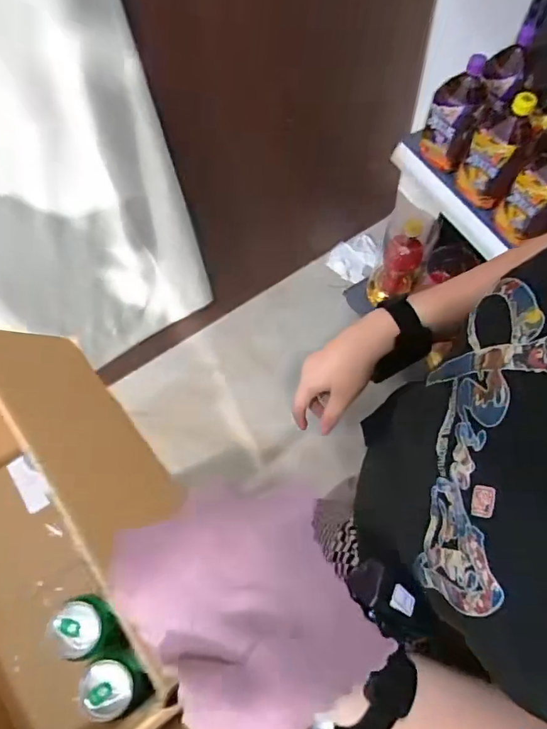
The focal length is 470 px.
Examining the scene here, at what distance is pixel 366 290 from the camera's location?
1.377 m

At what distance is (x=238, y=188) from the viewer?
1.494 meters

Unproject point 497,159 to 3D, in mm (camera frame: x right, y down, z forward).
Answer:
(372, -340, 791)

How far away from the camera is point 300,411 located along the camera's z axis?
50.2 cm

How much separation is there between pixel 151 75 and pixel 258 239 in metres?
0.576

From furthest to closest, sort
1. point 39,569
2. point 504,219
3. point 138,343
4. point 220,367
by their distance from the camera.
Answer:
point 220,367 → point 138,343 → point 504,219 → point 39,569

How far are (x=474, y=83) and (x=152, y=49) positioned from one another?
2.233 feet

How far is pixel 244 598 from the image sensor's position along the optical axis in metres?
0.298

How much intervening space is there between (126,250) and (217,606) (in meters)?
0.990

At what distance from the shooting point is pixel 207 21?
1.010 metres

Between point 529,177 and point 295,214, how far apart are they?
95.8 centimetres

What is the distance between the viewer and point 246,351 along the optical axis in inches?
60.65

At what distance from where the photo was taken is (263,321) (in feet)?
5.123

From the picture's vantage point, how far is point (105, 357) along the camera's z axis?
1295 millimetres

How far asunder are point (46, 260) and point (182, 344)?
51.3cm

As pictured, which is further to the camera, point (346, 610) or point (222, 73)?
point (222, 73)

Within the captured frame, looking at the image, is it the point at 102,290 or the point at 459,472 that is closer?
the point at 459,472

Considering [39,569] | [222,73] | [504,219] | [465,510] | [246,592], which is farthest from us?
[222,73]

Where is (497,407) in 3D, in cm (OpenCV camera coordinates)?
(12.7, 2.5, 26.3)

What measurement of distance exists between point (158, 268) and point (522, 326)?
1.073m

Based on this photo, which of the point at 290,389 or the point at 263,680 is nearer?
the point at 263,680

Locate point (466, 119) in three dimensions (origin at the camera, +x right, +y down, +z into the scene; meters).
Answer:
(0.329, -0.415, 0.811)

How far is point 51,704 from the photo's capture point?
550mm
